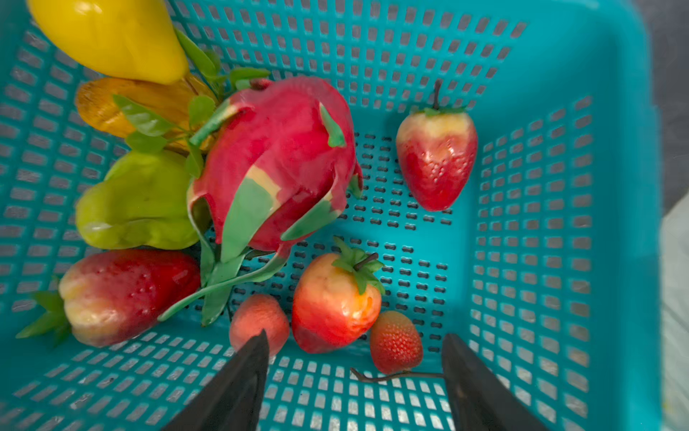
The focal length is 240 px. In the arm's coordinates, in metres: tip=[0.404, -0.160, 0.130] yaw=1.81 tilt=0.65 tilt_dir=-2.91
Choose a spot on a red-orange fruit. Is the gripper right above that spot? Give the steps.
Red-orange fruit: pixel (336, 302)
Where the gripper would land: (345, 315)
Error right in the image ~ -0.006 m
Error up in the image ~ 0.008 m
Image right, in the arm's axes = (cos(yaw), sin(yaw)) = (cos(1.81), sin(1.81)) = (-0.237, 0.972)
Image up, in the arm's axes = (-sin(yaw), cos(yaw)) = (-0.972, -0.237)
Move = error right * image right + error up * image up = -0.006 * (-0.237, 0.972) + 0.008 * (-0.972, -0.237) = (-0.006, -0.008) m
New position = tip + move = (0.404, -0.160) + (-0.006, -0.008) = (0.398, -0.168) m
Distance to move = sqrt((-0.006)**2 + (-0.008)**2) = 0.010 m
Lined up (within 0.02 m)? 0.010 < 0.02, so yes
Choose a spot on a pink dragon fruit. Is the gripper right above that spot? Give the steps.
Pink dragon fruit: pixel (275, 160)
Where the gripper would land: (345, 315)
Error right in the image ~ -0.036 m
Error up in the image ~ 0.080 m
Image right, in the arm's axes = (cos(yaw), sin(yaw)) = (cos(1.81), sin(1.81)) = (-0.237, 0.972)
Image up, in the arm's axes = (-sin(yaw), cos(yaw)) = (-0.972, -0.237)
Move = error right * image right + error up * image up = -0.036 * (-0.237, 0.972) + 0.080 * (-0.972, -0.237) = (-0.069, -0.054) m
New position = tip + move = (0.404, -0.160) + (-0.069, -0.054) = (0.335, -0.214) m
Distance to move = sqrt((-0.069)**2 + (-0.054)**2) = 0.088 m
Lined up (within 0.02 m)? 0.088 >= 0.02, so no
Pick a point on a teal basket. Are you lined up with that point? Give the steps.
Teal basket: pixel (540, 187)
Where the gripper would land: (345, 315)
Error right in the image ~ 0.122 m
Error up in the image ~ 0.075 m
Image right, in the arm's axes = (cos(yaw), sin(yaw)) = (cos(1.81), sin(1.81)) = (-0.237, 0.972)
Image up, in the arm's axes = (-sin(yaw), cos(yaw)) = (-0.972, -0.237)
Move = error right * image right + error up * image up = 0.122 * (-0.237, 0.972) + 0.075 * (-0.972, -0.237) = (-0.102, 0.101) m
New position = tip + move = (0.404, -0.160) + (-0.102, 0.101) = (0.302, -0.059) m
Distance to move = sqrt((-0.102)**2 + 0.101**2) = 0.144 m
Lined up (within 0.02 m)? 0.144 >= 0.02, so no
